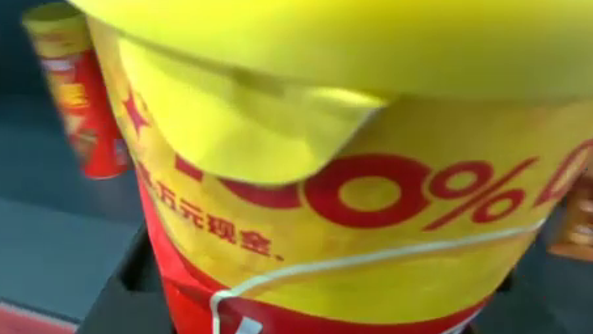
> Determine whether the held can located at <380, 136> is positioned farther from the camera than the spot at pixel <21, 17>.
no
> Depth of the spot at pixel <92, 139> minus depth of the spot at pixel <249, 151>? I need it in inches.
17.0 inches
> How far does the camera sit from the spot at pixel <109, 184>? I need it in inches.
19.5 inches
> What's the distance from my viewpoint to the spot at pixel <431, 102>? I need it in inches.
1.5 inches
